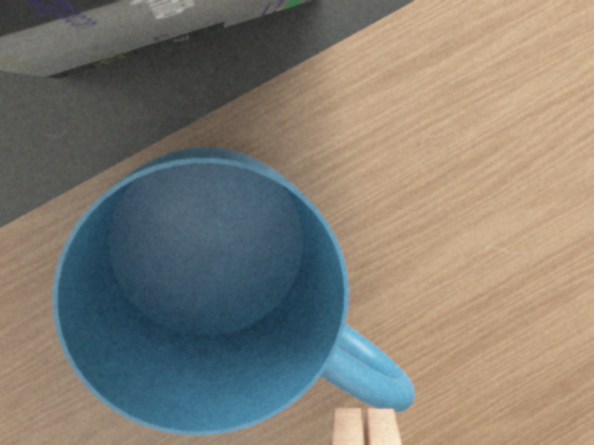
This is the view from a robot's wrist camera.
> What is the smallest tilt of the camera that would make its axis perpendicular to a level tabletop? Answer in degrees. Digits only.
14
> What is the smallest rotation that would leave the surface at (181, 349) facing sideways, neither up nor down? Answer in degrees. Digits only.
3
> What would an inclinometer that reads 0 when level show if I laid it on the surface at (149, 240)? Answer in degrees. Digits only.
0
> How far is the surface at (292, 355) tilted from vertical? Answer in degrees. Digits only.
1
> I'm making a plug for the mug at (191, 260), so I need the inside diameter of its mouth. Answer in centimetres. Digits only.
7
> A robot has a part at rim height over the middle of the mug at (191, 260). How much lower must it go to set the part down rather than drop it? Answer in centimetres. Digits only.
6
